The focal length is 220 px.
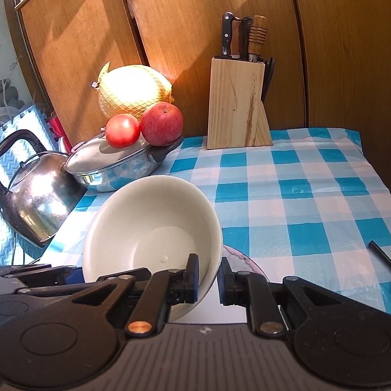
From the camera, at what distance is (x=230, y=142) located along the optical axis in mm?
518

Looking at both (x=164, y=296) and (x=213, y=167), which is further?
(x=213, y=167)

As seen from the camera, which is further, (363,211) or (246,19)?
(246,19)

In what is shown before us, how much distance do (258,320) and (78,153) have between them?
0.535m

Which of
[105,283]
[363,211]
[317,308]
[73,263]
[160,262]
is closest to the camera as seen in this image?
[317,308]

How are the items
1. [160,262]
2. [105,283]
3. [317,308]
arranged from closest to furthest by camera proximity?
[317,308]
[105,283]
[160,262]

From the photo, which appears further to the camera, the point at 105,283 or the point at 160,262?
the point at 160,262

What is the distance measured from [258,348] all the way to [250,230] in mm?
278

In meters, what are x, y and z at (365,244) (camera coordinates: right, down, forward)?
(0.235, 0.065, 0.240)

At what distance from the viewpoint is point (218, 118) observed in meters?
0.485

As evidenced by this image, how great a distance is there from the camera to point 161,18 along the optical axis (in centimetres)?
40.5

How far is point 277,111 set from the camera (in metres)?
0.521

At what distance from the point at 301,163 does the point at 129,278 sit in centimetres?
42.2

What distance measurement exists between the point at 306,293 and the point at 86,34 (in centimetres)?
71.1

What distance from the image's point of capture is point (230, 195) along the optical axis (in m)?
0.386

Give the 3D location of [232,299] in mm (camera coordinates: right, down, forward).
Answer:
(16, 46, 91)

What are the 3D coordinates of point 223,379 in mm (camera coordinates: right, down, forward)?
(5, 39, 36)

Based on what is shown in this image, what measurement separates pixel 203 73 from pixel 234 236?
40.1cm

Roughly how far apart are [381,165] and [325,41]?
0.422 meters

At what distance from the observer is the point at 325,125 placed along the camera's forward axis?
1.664ft

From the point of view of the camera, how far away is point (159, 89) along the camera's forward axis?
453mm

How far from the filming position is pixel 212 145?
53.1cm

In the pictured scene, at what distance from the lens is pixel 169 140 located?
1.354 feet
